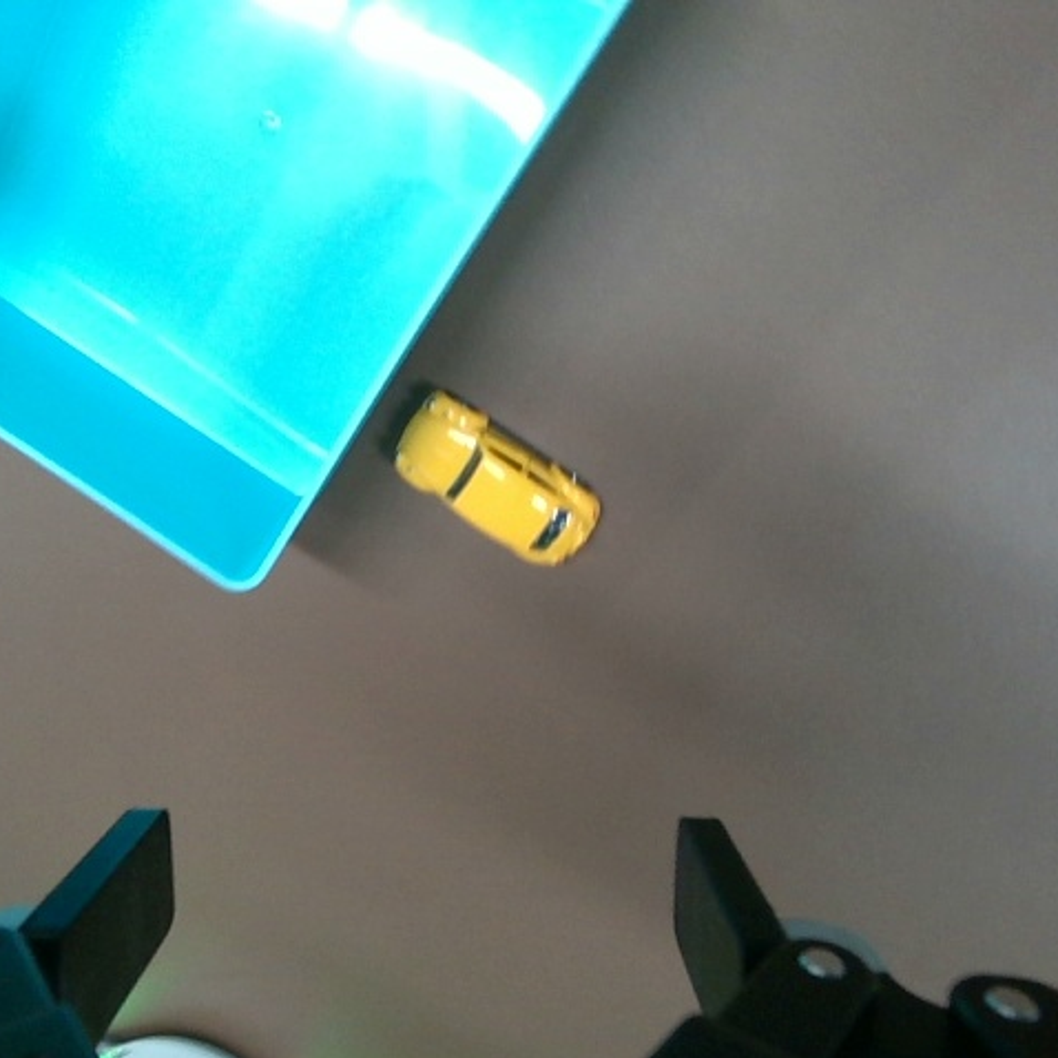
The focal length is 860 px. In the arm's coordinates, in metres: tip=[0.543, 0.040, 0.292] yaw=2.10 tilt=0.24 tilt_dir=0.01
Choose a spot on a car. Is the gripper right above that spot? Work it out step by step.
Car: pixel (527, 503)
Where the gripper would land: (521, 510)
Offset right in the image ≈ 0.003 m
Offset up in the image ≈ 0.004 m
Image right, in the arm's axes = (cos(yaw), sin(yaw)) = (cos(2.10), sin(2.10)) = (-0.505, 0.863)
Image up, in the arm's axes = (-sin(yaw), cos(yaw)) = (-0.863, -0.505)
Move = offset right * image right + offset up * image up = 0.003 * (-0.505, 0.863) + 0.004 * (-0.863, -0.505) = (-0.005, 0.001) m
New position = tip + move = (0.543, 0.040) + (-0.005, 0.001) = (0.538, 0.041) m
Length of the move = sqrt((-0.005)^2 + 0.001^2) = 0.005 m
Lined up (within 0.02 m)? 0.005 < 0.02, so yes
